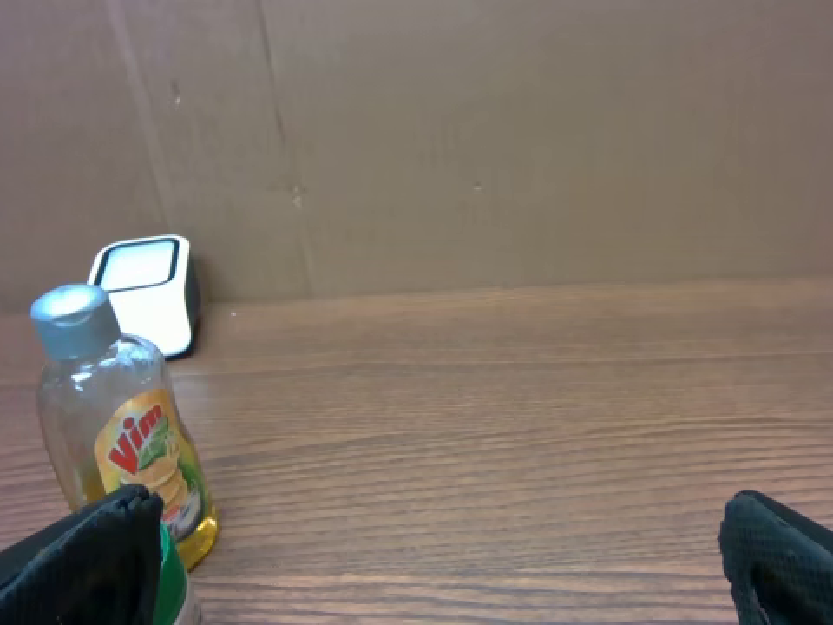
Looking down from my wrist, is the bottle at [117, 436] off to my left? Yes.
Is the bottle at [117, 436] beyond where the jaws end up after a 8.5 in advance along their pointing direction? No.
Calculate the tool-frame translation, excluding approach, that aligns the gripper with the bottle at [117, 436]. 6.3 in left, then 3.6 in down.
